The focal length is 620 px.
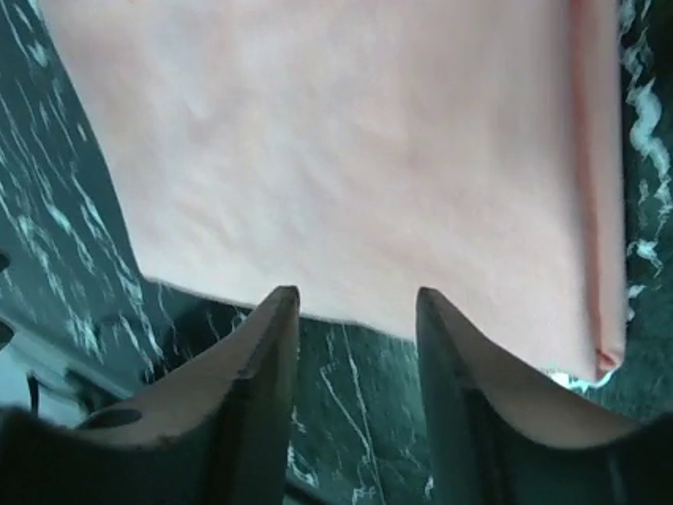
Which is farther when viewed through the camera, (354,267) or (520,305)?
(354,267)

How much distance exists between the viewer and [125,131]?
0.290 meters

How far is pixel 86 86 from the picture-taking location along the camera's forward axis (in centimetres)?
29.1

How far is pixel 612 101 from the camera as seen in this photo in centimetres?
15.8

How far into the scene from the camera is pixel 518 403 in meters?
0.078

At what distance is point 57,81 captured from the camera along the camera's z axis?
0.351 metres

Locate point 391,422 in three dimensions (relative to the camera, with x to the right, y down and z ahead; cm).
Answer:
(2.9, 9.0, 33.2)

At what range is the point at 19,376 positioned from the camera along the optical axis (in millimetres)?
861

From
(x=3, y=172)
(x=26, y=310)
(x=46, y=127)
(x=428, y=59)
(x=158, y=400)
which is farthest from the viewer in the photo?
(x=26, y=310)

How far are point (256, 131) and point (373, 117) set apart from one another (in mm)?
62

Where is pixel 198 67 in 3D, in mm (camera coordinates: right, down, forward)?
(-56, -75, 249)

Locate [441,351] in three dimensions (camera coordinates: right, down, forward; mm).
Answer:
(17, 16, 101)

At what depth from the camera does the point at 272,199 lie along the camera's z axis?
255 mm

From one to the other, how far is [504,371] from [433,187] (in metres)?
0.112

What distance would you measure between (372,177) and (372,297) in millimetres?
54

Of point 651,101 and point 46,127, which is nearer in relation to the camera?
point 651,101

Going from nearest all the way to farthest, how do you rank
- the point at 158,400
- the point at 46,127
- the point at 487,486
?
1. the point at 487,486
2. the point at 158,400
3. the point at 46,127

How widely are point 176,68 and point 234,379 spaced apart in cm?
20.2

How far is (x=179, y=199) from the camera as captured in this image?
288 millimetres

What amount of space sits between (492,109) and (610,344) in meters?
0.088

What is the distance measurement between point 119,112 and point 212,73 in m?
0.067

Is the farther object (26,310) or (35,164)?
(26,310)

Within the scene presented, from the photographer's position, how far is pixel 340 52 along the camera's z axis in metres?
0.199
